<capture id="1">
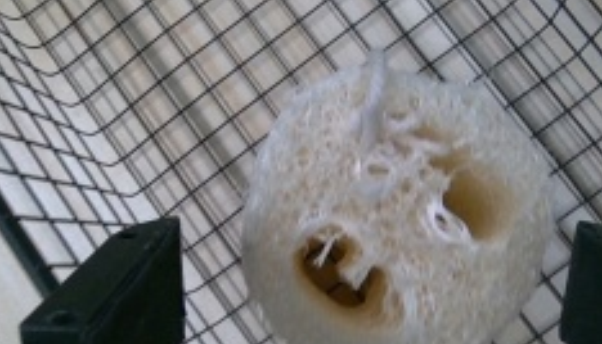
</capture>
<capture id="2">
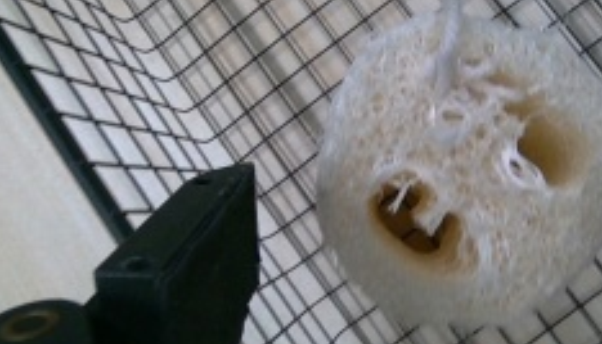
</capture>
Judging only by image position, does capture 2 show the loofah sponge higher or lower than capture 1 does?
Higher.
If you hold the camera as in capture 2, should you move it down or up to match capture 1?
Up.
